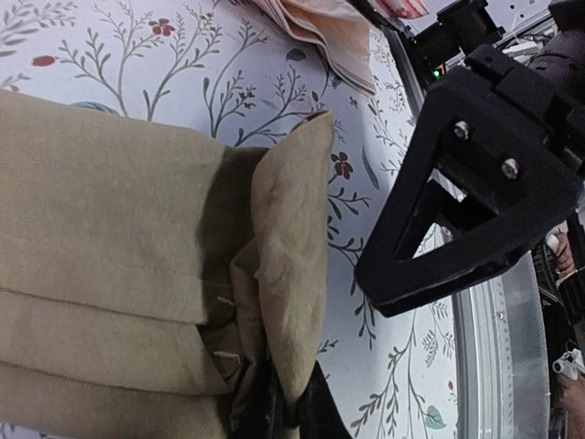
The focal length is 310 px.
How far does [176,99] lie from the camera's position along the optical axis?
118mm

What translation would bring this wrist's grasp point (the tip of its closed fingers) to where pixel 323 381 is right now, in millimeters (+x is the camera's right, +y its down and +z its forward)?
(9, -6, -17)

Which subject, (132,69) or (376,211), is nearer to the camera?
(132,69)

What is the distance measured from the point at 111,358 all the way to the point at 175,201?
5.1 cm

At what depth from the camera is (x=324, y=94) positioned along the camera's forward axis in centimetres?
19.3

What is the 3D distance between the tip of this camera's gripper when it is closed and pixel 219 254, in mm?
46

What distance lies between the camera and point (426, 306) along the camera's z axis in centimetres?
18.4

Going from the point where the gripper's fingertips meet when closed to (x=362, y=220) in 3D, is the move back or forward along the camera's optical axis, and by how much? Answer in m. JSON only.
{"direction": "forward", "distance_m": 0.075}

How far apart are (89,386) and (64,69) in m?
0.11

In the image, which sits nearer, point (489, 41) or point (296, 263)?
point (296, 263)

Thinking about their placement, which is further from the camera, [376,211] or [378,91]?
[378,91]

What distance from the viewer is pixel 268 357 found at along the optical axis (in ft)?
0.29

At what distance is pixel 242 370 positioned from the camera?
0.09 metres

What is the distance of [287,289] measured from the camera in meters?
0.09

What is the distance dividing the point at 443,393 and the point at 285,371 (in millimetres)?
156

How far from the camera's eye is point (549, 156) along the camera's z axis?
72 mm

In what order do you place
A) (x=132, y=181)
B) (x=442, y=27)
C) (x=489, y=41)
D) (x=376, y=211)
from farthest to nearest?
(x=442, y=27) > (x=489, y=41) > (x=376, y=211) > (x=132, y=181)

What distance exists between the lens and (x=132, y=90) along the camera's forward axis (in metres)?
0.10

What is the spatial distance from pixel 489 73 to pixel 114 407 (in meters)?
0.16

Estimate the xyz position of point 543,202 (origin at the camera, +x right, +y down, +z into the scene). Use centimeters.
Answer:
(7.6, -0.4, 7.2)

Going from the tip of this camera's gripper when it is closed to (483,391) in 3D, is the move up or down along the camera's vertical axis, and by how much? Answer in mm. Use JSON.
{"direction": "down", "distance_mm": 105}

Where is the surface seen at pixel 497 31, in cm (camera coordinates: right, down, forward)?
(28.3, -25.0, 30.9)

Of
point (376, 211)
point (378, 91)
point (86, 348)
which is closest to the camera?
point (86, 348)

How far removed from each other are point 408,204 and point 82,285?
10.0cm

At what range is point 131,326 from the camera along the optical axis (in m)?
0.07

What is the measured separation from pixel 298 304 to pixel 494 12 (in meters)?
0.46

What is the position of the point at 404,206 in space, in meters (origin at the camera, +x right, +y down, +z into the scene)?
(0.038, -0.003, 0.099)
